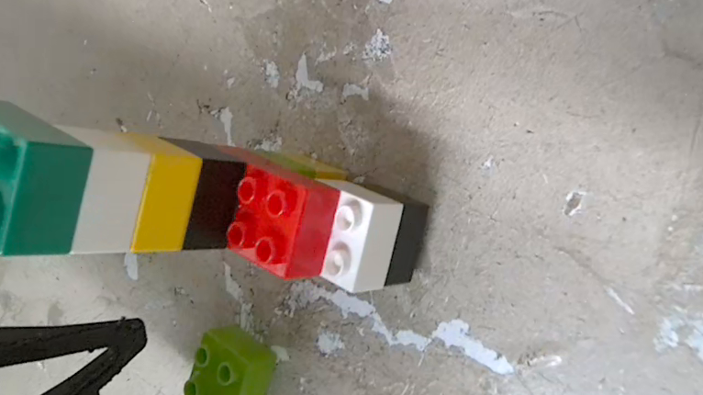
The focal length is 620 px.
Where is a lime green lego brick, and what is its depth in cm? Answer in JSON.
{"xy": [231, 364], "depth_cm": 28.1}
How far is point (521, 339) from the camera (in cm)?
24.1
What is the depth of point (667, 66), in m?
0.225
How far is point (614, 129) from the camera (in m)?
0.232
